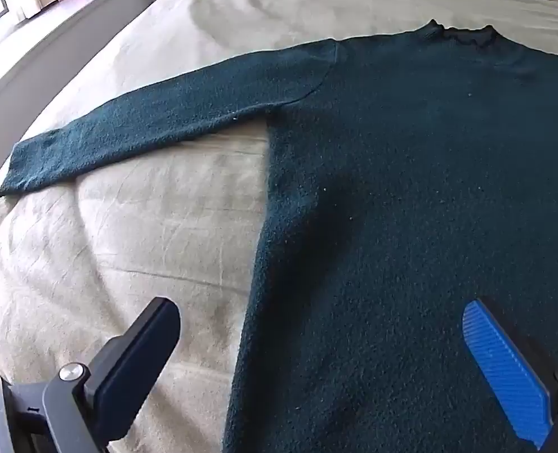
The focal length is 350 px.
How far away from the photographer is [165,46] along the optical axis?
1.583 ft

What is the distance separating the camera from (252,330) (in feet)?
0.681

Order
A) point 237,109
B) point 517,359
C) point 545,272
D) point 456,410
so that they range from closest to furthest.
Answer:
point 517,359 < point 456,410 < point 545,272 < point 237,109

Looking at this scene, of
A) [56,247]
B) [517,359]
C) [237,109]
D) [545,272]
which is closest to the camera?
[517,359]

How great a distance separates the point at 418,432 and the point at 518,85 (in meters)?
0.390

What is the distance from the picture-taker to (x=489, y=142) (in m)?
0.276

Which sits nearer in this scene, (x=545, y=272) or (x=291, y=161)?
(x=545, y=272)

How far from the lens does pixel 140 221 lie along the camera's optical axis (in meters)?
0.269

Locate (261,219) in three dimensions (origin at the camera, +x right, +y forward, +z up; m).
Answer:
(-0.014, 0.267, 0.006)

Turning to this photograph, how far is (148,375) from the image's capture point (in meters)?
0.093

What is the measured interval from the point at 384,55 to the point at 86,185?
0.374 metres

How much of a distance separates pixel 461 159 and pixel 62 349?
36.4 cm

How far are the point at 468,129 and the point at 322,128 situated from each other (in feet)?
0.473

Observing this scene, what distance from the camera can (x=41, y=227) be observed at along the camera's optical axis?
283 mm

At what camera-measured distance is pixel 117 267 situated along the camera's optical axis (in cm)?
24.6

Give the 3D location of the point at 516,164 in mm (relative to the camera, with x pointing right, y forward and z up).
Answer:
(216, 258, 54)

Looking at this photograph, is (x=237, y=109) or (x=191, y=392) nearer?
(x=191, y=392)

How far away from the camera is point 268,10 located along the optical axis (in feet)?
1.714

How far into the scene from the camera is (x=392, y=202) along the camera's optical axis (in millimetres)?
257

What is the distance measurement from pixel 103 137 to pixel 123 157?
0.063 meters

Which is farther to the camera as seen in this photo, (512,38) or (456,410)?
(512,38)

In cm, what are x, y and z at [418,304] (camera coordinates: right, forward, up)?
(8.9, 20.8, -5.2)

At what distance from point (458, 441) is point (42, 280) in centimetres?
33.0
